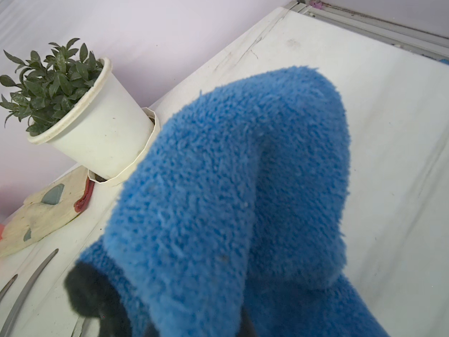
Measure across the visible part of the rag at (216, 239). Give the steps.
Physical size ≈ 9.0 cm
Edges: (68, 272), (341, 212)
Size in the image = √((341 − 68)² + (272 − 212)²) = 280 px
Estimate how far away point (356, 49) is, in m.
0.311
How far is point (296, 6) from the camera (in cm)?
48.0
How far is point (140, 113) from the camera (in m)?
0.419
